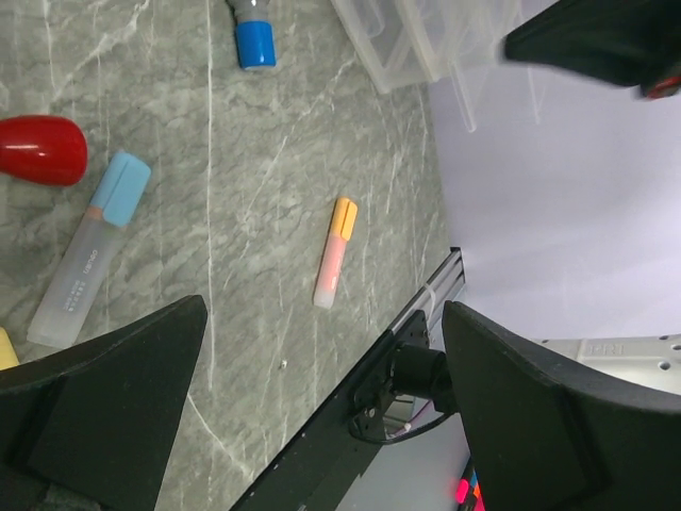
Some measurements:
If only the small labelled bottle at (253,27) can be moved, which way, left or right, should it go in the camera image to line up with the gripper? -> right
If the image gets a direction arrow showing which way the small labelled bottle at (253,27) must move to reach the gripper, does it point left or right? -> right
